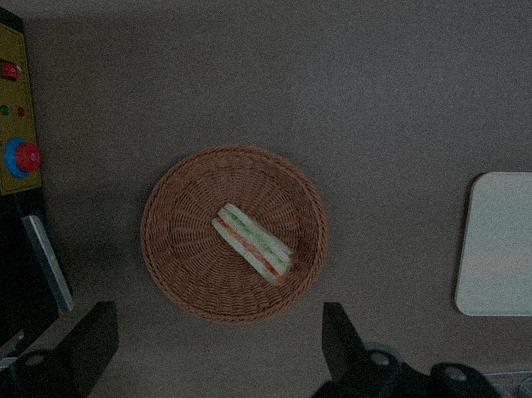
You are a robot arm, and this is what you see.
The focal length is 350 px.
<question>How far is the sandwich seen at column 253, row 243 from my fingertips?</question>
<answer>around 349 mm</answer>
